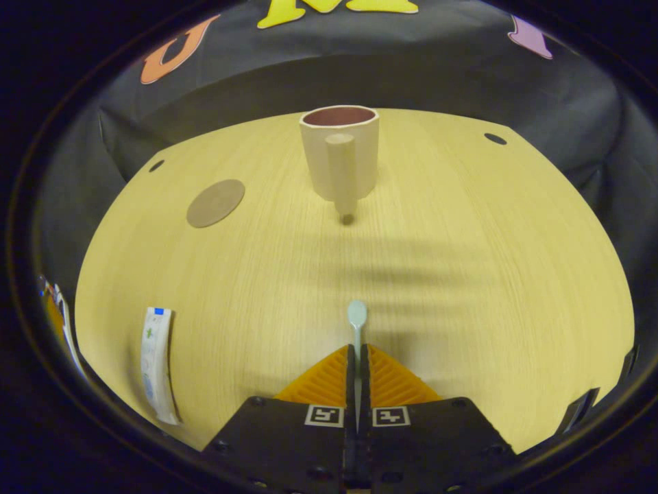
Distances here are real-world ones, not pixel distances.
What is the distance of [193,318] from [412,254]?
0.716ft

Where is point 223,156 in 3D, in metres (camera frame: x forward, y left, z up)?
(0.367, 0.204, 0.197)

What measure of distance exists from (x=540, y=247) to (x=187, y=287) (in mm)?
395

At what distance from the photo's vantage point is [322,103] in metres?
0.45

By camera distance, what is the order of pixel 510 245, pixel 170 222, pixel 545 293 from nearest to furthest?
pixel 545 293 → pixel 510 245 → pixel 170 222

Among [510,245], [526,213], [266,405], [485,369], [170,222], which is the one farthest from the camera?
[170,222]

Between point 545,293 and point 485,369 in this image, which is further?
point 545,293

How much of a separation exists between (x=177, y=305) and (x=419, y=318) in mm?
232

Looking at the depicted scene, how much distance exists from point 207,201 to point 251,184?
7.1cm

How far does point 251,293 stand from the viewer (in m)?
0.19

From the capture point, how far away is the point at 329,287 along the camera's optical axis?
0.598 ft

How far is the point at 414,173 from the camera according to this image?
26.6 centimetres

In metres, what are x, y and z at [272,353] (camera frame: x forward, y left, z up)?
(0.153, 0.046, -0.091)

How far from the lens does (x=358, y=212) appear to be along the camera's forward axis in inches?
9.10

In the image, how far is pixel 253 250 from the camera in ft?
0.71

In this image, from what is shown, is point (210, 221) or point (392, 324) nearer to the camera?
point (392, 324)

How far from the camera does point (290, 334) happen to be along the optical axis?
0.528 ft

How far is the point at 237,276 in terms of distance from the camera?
0.659 ft

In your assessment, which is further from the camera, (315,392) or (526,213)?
(526,213)

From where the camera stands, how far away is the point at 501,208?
0.21m

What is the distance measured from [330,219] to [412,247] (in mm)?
87

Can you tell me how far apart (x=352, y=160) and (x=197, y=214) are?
224 millimetres

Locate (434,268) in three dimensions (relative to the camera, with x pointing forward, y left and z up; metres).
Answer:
(0.180, -0.092, -0.020)
